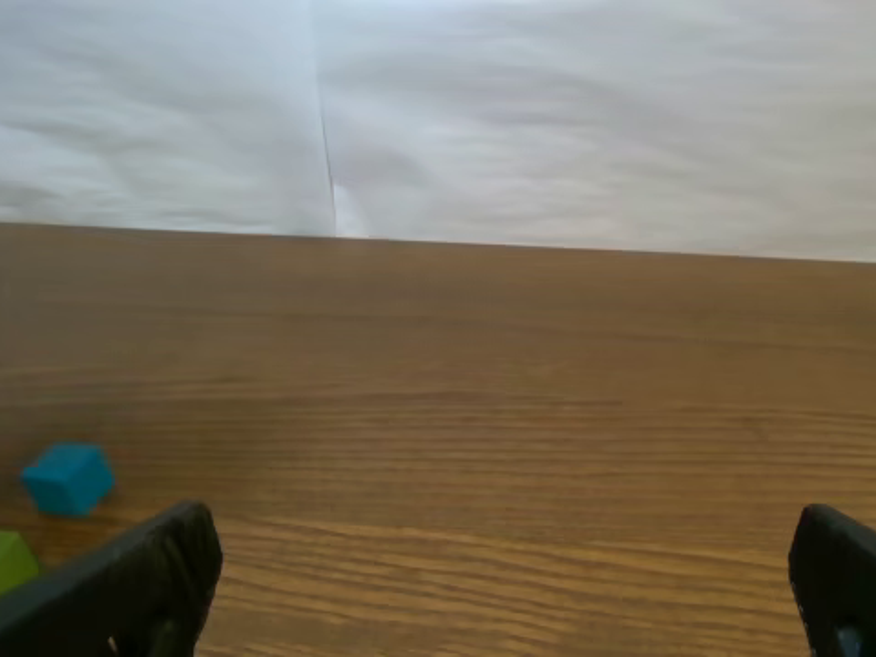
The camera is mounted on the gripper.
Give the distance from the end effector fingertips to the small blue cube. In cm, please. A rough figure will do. 31 centimeters
